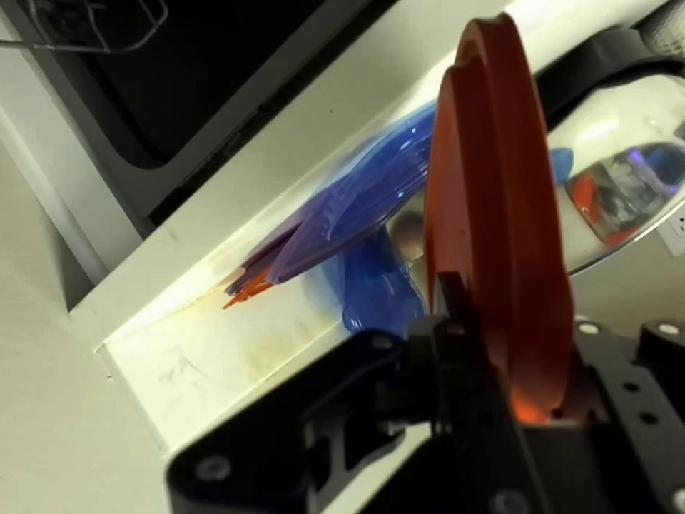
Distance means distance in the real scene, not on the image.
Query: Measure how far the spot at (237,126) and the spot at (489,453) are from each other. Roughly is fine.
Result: About 348 millimetres.
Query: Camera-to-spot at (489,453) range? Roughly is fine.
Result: About 78 millimetres.
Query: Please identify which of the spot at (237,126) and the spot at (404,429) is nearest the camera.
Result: The spot at (404,429).
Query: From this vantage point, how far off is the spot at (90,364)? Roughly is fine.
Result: About 461 millimetres.
